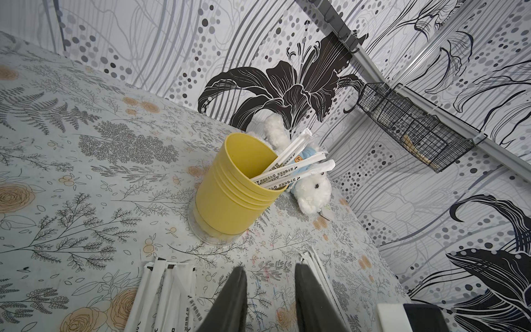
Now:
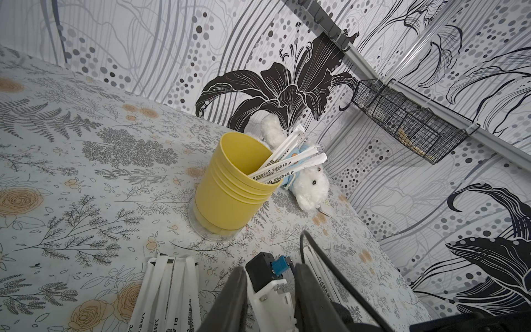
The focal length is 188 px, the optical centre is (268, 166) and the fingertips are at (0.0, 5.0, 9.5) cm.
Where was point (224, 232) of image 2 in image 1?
[225, 237]
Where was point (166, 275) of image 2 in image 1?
[164, 282]
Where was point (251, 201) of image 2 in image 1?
[254, 207]
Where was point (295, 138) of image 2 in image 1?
[302, 142]
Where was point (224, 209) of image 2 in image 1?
[226, 213]
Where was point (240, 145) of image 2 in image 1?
[244, 147]
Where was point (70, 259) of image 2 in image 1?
[61, 263]
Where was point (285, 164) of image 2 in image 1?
[290, 169]
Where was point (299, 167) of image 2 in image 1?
[305, 173]
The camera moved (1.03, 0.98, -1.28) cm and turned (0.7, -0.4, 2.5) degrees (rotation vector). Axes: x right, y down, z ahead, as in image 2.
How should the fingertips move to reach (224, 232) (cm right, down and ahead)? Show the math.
Same point in image 1: (225, 237)
Lens distortion: small
Without the rotation = (225, 237) rotated by (-0.7, 0.4, -2.5) degrees = (229, 241)
Shift in y = 241 − 232 = 9 px, too small to triangulate
Depth by eye ≈ 31.5 cm
Right of the camera ≈ -7.4 cm
Down from the camera ≈ 10.4 cm
From the fingertips = (right, down, depth) − fingertips = (-7.4, 10.4, 31.5) − (0.0, 5.0, 9.5) = (-7.4, 5.4, 22.0) cm
Would the fingertips close on that exact spot? no
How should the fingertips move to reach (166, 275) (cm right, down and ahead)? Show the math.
Same point in image 1: (164, 282)
Lens distortion: small
Without the rotation = (164, 282) rotated by (-0.7, 0.4, -2.5) degrees = (170, 289)
Shift in y = 289 − 275 = 14 px
Pixels from centre = 289 − 166 = 123 px
Depth = (focal length × move down − pixels from centre × move ahead) / shift = (188 × 0.98 − 123 × (-1.28)) / 14 = (184.24 − (-157.44)) / 14 = 341.68 / 14 = 24.4 cm
Right of the camera ≈ -13.4 cm
Down from the camera ≈ 13.2 cm
From the fingertips = (right, down, depth) − fingertips = (-13.4, 13.2, 24.4) − (0.0, 5.0, 9.5) = (-13.4, 8.2, 14.9) cm
Would the fingertips close on that exact spot? no
